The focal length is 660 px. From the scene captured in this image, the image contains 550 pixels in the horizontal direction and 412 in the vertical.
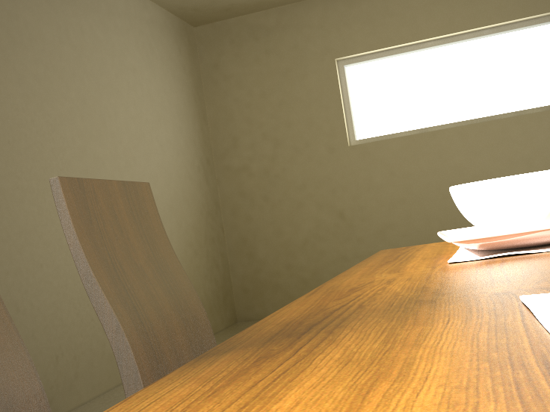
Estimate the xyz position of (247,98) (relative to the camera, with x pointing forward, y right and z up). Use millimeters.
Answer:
(6529, -269, 1065)

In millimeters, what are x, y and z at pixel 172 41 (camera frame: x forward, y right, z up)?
(6111, -940, 1520)

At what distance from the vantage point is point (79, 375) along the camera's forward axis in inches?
157

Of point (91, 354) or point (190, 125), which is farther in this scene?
point (190, 125)

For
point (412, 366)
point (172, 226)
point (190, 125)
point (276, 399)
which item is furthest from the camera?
point (190, 125)

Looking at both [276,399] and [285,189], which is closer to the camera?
[276,399]

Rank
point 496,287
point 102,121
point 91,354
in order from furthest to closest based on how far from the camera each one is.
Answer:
point 102,121
point 91,354
point 496,287

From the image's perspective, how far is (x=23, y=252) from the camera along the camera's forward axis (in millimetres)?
3678

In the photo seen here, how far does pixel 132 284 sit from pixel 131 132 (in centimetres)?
405

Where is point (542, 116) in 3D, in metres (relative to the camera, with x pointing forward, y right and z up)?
(5.76, 2.34, 0.79)

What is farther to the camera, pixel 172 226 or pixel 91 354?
pixel 172 226

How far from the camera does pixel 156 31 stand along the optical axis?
5.80 metres

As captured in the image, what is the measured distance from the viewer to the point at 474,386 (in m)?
0.32

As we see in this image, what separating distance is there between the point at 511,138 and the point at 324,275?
212cm

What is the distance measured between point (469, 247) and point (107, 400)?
11.5 feet

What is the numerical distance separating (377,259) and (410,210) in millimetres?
4933

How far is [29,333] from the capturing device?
3628 mm

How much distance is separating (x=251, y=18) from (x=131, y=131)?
2107 millimetres

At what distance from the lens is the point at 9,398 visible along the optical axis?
2.59ft

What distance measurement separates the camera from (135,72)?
530 centimetres

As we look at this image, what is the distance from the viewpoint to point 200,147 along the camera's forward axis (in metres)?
6.36

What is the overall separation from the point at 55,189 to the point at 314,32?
5.53m

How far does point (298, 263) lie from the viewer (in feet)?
21.0
